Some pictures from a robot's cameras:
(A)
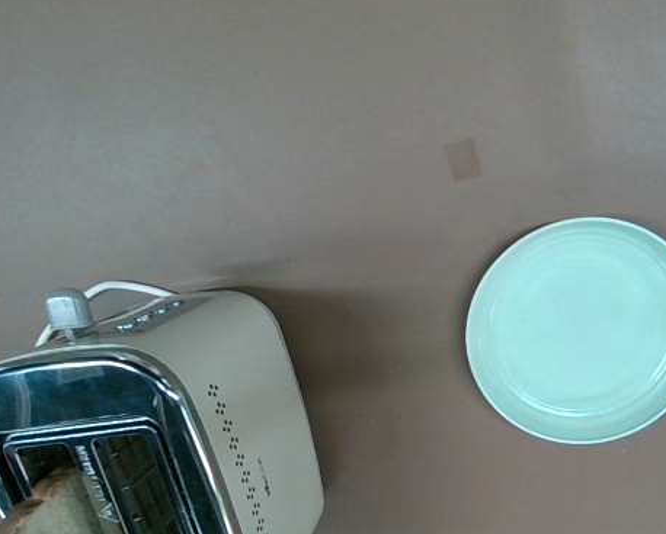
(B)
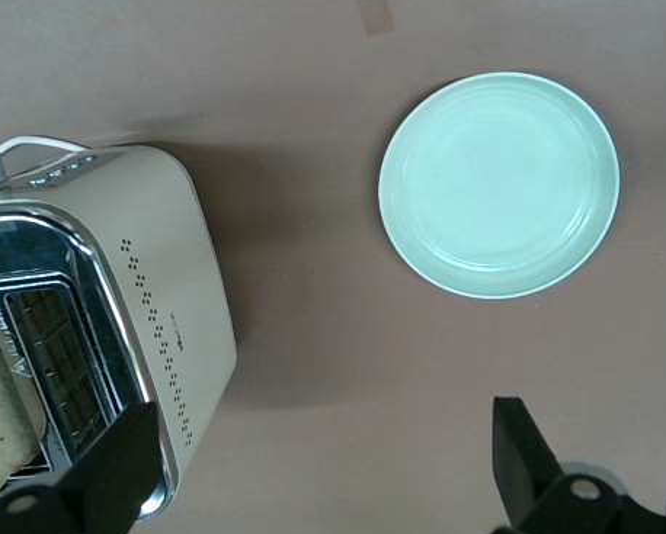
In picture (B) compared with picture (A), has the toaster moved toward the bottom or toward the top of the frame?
toward the top
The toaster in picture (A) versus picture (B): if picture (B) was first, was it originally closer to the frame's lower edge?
no
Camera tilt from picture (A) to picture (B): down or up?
down
